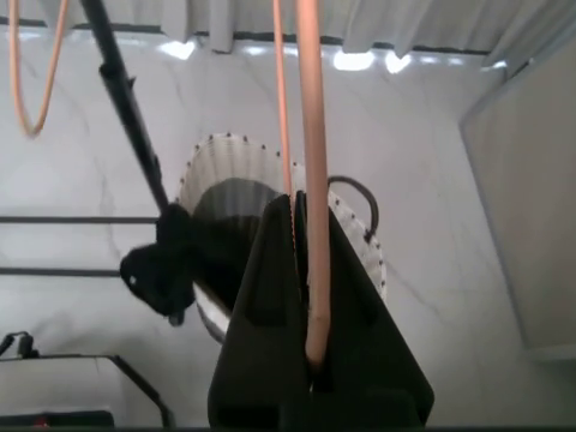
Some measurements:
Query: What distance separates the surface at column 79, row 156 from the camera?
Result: 115cm
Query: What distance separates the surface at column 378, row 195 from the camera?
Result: 126cm
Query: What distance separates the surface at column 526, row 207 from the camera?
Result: 117cm
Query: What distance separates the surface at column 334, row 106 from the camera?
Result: 136cm
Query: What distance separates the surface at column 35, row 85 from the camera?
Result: 120cm
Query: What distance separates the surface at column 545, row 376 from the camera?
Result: 115cm
